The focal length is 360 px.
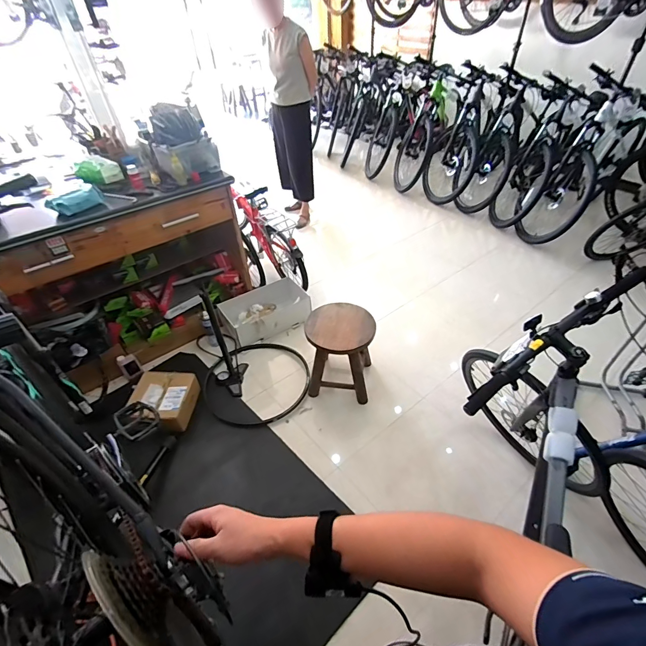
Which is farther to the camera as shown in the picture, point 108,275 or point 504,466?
point 108,275

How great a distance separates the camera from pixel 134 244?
6.290ft

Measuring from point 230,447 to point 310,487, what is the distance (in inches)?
17.72

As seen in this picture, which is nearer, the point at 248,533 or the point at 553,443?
the point at 248,533

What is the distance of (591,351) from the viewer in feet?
6.055

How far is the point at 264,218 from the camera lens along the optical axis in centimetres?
243.7

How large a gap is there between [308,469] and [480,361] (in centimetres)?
89.3

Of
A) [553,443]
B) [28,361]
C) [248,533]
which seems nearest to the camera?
[248,533]

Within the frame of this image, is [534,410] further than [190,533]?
Yes

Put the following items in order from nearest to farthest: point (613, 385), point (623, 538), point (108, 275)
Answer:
point (623, 538), point (613, 385), point (108, 275)

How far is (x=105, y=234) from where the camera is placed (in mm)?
1819

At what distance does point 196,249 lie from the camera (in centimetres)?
245.7

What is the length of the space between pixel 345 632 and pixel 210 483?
0.782 metres

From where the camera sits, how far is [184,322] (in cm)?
236.2

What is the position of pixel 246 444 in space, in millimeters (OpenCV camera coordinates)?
(-373, 602, 1737)

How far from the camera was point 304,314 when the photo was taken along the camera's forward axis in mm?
2382

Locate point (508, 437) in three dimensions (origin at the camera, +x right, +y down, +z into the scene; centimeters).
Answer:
(90.0, 56.2, 166.9)

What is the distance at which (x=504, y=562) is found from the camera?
300 millimetres

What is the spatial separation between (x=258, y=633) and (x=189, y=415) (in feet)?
3.350

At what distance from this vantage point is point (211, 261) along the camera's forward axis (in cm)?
251.3

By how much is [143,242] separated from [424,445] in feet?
5.704

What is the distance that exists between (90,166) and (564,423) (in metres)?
2.280

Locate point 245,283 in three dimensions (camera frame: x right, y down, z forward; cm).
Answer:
(-49.7, -23.4, 239.9)
